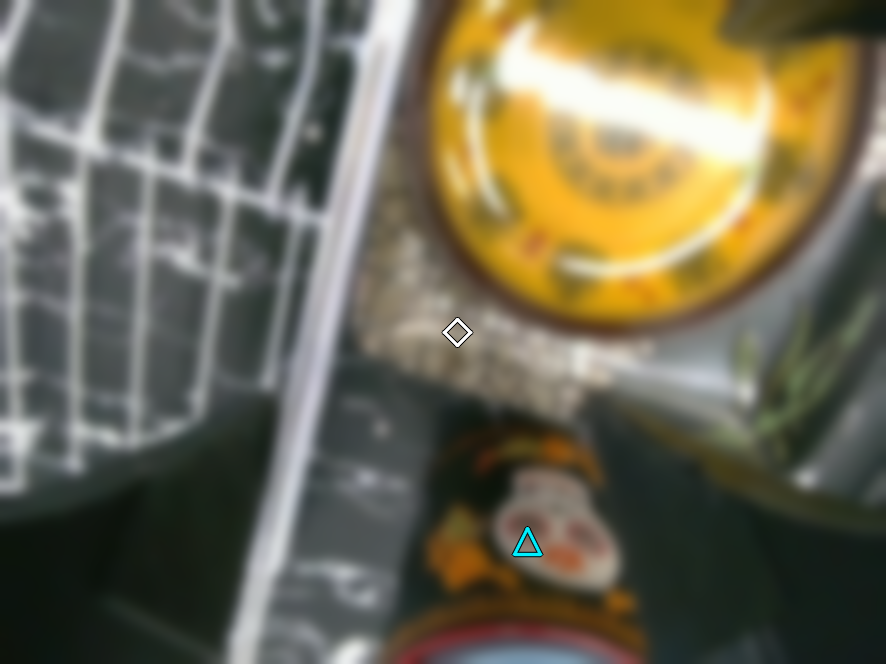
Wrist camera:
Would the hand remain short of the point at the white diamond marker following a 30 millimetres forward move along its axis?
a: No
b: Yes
b
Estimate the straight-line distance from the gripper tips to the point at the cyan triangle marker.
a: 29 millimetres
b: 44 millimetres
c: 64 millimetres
c
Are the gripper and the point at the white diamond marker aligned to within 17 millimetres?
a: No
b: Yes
a
